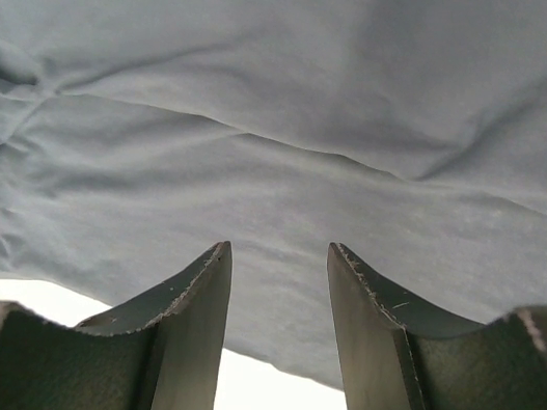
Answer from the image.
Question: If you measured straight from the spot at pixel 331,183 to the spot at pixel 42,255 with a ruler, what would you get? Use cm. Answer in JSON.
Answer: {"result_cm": 31.3}

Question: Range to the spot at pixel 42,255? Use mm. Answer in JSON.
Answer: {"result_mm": 409}

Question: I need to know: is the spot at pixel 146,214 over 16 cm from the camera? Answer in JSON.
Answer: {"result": true}

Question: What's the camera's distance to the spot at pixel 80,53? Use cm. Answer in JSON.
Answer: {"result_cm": 28.9}

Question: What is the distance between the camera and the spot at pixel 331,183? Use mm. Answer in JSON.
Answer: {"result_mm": 264}

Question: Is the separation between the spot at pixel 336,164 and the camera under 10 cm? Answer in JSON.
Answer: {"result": false}

